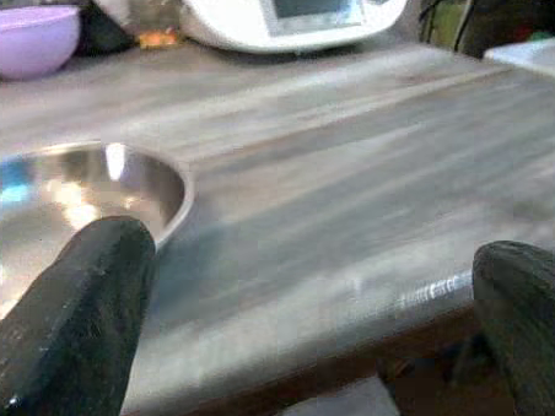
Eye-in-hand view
The z-distance from the camera to the point at (264, 142) is 38.1cm.
The z-distance from the camera to the point at (12, 168) is 29.9cm.
The z-distance from the camera to the point at (550, 238) is 25.4cm.
The z-distance from the camera to the point at (366, 371) is 23.0cm.
